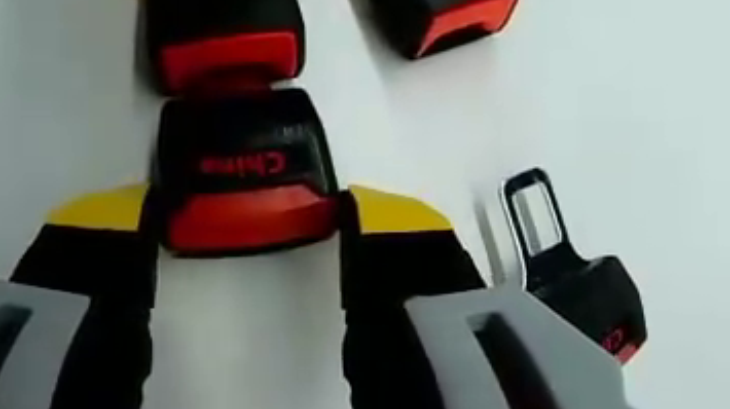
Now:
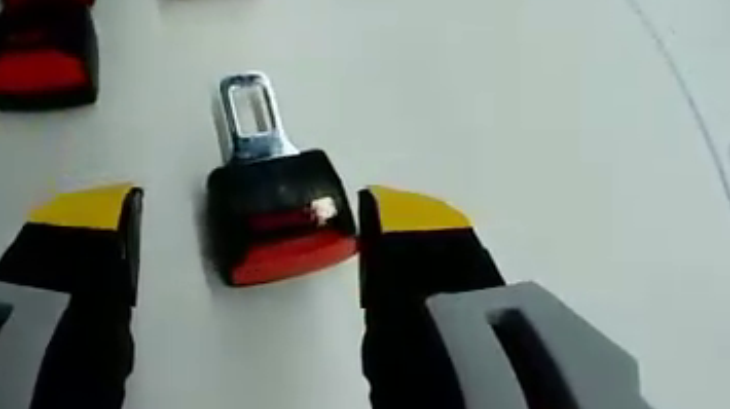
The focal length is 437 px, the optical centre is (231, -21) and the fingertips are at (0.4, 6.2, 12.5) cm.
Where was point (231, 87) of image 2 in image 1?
[512, 186]
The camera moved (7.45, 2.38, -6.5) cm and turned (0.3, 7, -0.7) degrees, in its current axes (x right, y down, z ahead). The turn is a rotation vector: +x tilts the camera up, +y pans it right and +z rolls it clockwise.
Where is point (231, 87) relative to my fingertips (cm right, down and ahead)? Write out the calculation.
In image 1: (512, 186)
Lens distortion: too large to triangulate
Depth ≈ 18.7 cm
Right of the camera = (x - centre x) * depth / focal length = (231 - 231) * 18.7 / 437 = 0.0 cm
Down from the camera = (y - centre y) * depth / focal length = (87 - (-21)) * 18.7 / 437 = 4.6 cm
From the fingertips = (right, down, depth) - fingertips = (0.0, 4.6, 18.7) - (0.4, 6.2, 12.5) = (-0.4, -1.6, 6.2) cm
Would closing now pinch that exact spot? no
